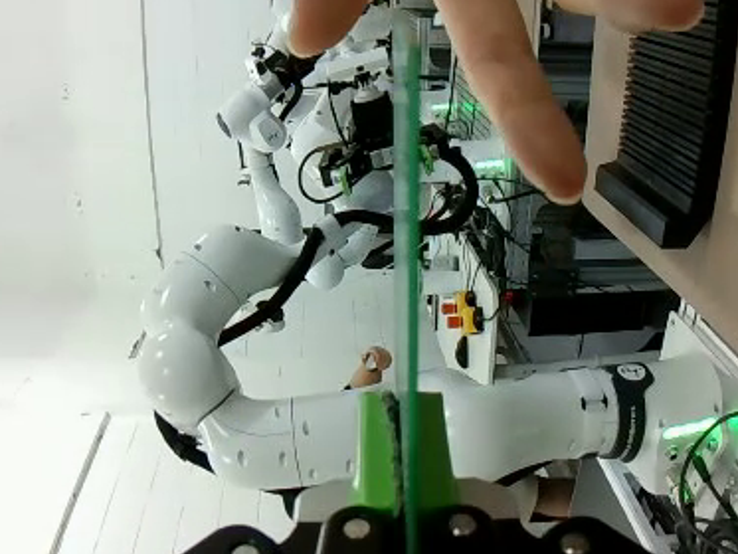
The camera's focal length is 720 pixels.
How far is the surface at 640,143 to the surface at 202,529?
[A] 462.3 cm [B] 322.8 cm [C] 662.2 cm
B
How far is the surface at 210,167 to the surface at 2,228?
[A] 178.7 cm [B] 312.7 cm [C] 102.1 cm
A
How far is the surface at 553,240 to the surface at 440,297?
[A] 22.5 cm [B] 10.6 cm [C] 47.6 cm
C
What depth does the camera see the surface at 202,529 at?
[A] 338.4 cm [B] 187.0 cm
A
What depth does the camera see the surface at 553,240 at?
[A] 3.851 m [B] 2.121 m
B
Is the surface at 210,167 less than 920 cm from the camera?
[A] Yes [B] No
A
